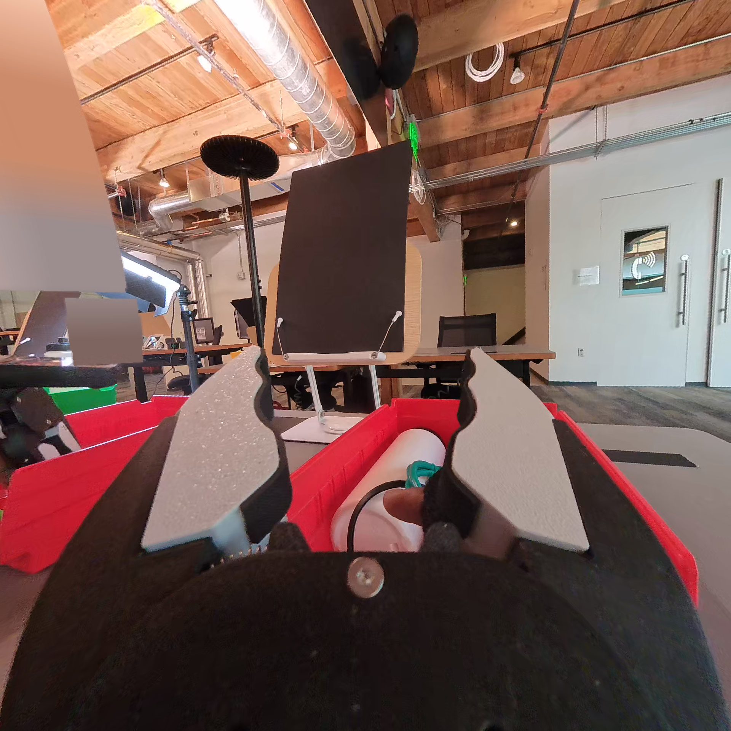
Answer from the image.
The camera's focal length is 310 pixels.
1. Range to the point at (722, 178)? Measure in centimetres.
Approximately 344.9cm.
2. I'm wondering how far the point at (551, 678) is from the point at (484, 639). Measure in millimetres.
Approximately 9mm.
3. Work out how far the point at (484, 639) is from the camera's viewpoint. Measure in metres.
Approximately 0.043m.
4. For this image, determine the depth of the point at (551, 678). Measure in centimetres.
Approximately 4.0cm.
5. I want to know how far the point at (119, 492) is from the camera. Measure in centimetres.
Approximately 6.7cm.
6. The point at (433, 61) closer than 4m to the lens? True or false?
True.
